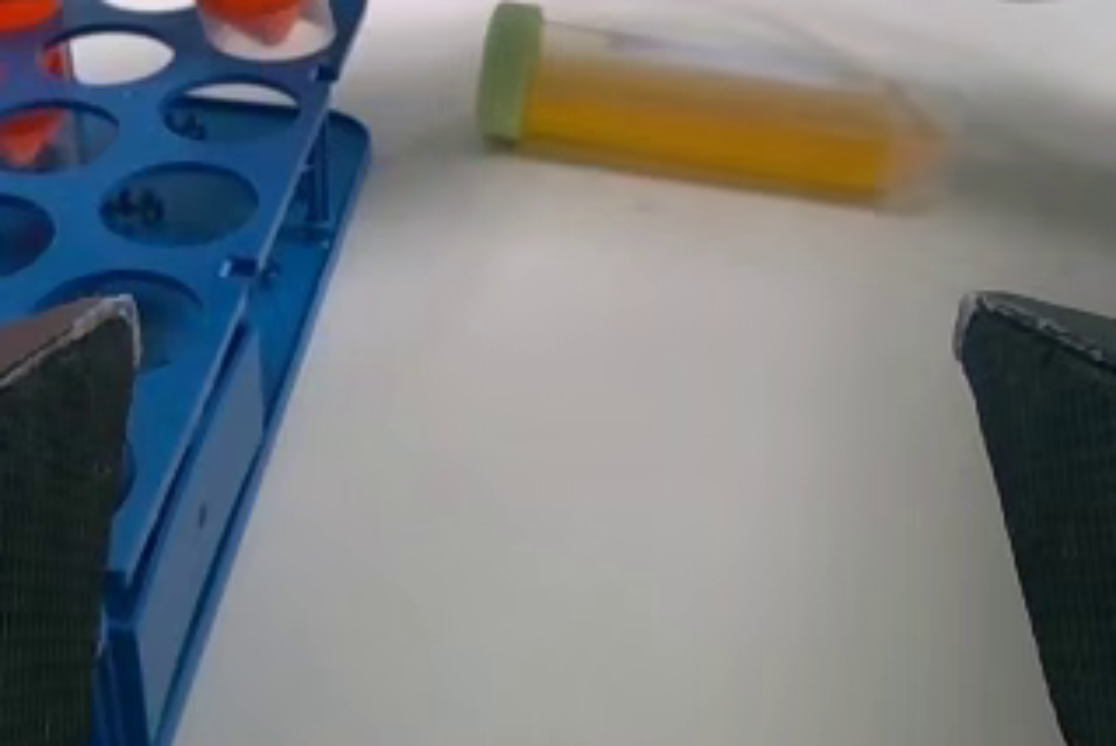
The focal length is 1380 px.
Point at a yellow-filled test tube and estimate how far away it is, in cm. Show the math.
Pixel: (771, 117)
Opposite edges: (479, 70), (934, 150)
Span in the image = √((934 − 479)² + (150 − 70)²) = 462 px
Actual span ≈ 12.3 cm
Distance = focal length × actual span / span in the image = 1380 × 12.3 / 462 = 36.7 cm
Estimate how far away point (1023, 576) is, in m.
0.093
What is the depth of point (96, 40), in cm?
34.1
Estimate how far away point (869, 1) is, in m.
0.430
